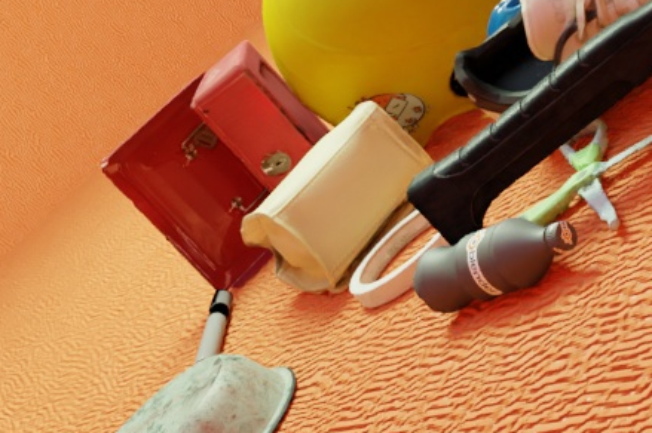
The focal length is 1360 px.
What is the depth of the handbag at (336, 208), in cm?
96.7
